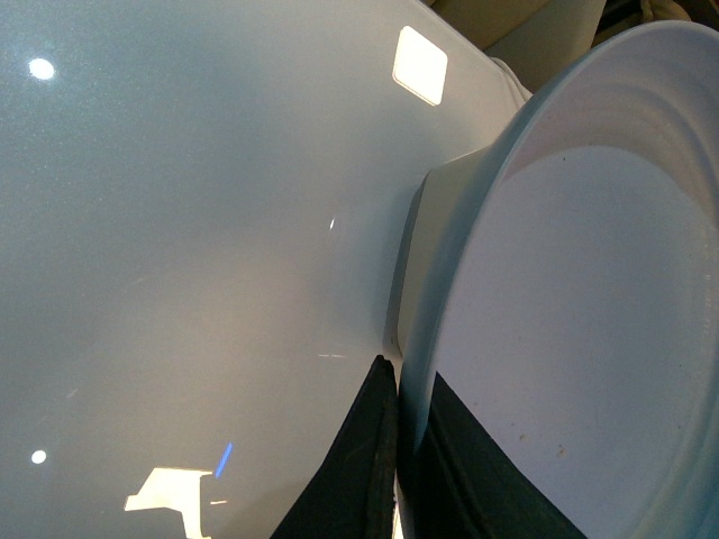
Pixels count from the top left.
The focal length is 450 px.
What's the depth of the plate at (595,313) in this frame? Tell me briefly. Approximately 15.2 cm.
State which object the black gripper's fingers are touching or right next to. The rim of the round, pale dish.
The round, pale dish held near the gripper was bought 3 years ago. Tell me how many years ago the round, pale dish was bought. The round, pale dish was bought 3 years ago.
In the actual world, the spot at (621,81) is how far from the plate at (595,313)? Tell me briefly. About 7.3 cm.
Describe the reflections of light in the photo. Bright glare spots on a glossy surface.
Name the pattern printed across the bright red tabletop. The tabletop is plain grey, not red.
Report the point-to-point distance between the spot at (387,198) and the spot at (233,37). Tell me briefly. 22.6 cm
